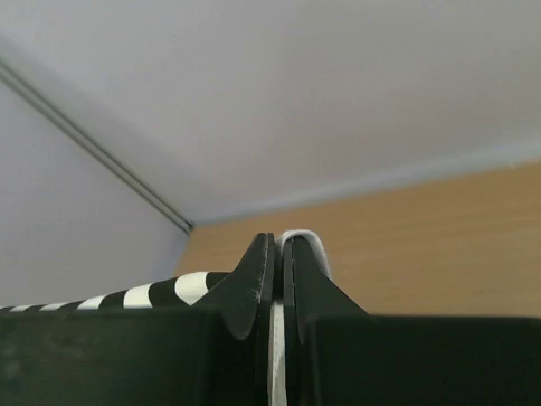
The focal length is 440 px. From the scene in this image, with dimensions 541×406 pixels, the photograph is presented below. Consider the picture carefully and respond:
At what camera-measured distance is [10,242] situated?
87.5 cm

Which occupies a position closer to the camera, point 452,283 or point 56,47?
point 452,283

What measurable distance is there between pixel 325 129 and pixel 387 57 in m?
0.185

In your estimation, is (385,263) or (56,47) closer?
(385,263)

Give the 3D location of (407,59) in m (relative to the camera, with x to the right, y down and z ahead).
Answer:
(0.200, -0.209, 0.624)

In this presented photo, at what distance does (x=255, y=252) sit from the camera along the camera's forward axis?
0.391 feet

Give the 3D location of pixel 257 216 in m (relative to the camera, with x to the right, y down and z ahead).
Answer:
(-0.029, 0.030, 1.001)

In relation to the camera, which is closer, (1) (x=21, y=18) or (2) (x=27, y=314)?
(2) (x=27, y=314)

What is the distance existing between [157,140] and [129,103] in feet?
0.330

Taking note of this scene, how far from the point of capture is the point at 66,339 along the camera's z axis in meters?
0.034

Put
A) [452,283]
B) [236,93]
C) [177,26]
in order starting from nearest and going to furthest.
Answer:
1. [452,283]
2. [177,26]
3. [236,93]

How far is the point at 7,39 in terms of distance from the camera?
2.773 feet

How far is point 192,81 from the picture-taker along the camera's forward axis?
0.783 m

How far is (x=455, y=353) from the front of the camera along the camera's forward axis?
32mm

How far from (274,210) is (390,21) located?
1.628 ft

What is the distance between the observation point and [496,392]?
3.0cm

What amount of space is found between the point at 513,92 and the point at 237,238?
62.0 cm

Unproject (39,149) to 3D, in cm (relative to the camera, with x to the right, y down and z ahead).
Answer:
(-49.0, -11.4, 94.1)

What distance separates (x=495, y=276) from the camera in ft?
1.917

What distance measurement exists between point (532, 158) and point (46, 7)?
33.17 inches

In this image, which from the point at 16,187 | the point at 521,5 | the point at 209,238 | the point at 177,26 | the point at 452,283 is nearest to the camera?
the point at 521,5

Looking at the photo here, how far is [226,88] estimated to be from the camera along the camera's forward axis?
0.776 m

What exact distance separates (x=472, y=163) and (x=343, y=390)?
770 millimetres
